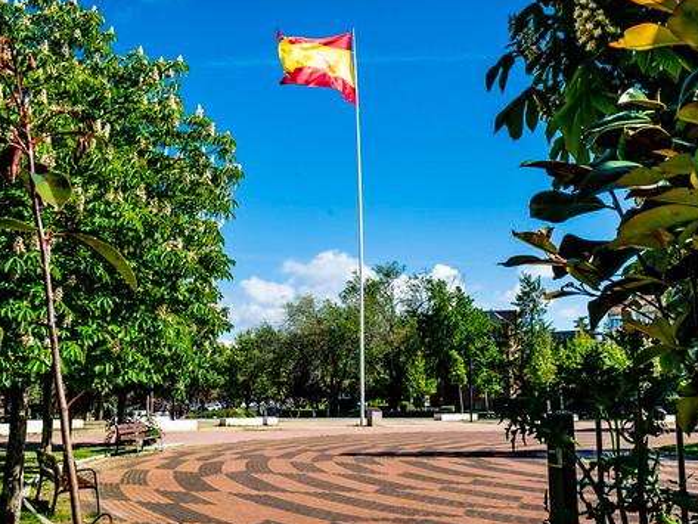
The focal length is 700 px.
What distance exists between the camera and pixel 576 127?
2.47 meters

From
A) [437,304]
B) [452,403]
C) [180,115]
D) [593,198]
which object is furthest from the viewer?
[452,403]

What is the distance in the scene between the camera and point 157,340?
9.46 m

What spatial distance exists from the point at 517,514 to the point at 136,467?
38.3 feet

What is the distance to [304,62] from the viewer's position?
28.1m

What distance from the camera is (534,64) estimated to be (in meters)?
2.94

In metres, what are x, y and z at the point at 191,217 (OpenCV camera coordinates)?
(-3.61, -1.01, 16.10)

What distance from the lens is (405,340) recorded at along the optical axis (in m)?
60.3

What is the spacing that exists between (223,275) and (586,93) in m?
12.1

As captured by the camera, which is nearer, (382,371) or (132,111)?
(132,111)

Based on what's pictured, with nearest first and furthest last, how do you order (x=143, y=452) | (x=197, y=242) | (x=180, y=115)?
(x=197, y=242) → (x=180, y=115) → (x=143, y=452)

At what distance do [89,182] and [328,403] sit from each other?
59988mm

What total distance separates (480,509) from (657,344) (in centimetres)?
1141

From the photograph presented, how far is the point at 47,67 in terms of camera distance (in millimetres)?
10630

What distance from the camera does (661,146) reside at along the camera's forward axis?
4.04 feet

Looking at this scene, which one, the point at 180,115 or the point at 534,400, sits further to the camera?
the point at 180,115

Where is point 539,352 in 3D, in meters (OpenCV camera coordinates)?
(14.20, 6.71, 52.38)

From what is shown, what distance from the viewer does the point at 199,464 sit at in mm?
20106

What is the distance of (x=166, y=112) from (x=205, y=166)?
2.25m

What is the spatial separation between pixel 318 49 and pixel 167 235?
1999cm

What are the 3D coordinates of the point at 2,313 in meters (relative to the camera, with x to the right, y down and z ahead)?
(-3.60, 0.54, 7.34)

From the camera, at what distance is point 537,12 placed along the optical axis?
112 inches

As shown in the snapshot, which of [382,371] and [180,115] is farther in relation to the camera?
[382,371]
